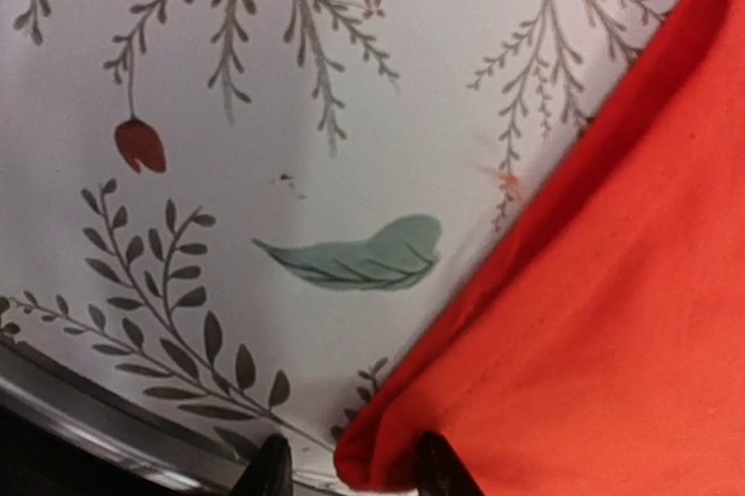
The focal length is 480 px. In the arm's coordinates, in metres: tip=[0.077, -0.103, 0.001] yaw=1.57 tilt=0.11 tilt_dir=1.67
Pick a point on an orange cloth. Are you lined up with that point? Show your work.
Orange cloth: at (616, 365)
Where the gripper would land: (355, 453)
Error right in the picture ~ 0.057 m
Error up in the picture ~ 0.017 m
Picture right, in the arm's axes = (cos(yaw), sin(yaw)) = (cos(1.57), sin(1.57)) = (0.001, 1.000)
Picture up, in the arm's axes = (-sin(yaw), cos(yaw)) = (-1.000, 0.001)
Move = error right * picture right + error up * picture up = 0.057 * (0.001, 1.000) + 0.017 * (-1.000, 0.001) = (-0.017, 0.057) m
Goal = tip + move = (0.077, -0.103) + (-0.017, 0.057) = (0.060, -0.046) m
Length of the move = sqrt((-0.017)**2 + 0.057**2) = 0.059 m
Lined up (within 0.02 m)? 0.059 >= 0.02, so no
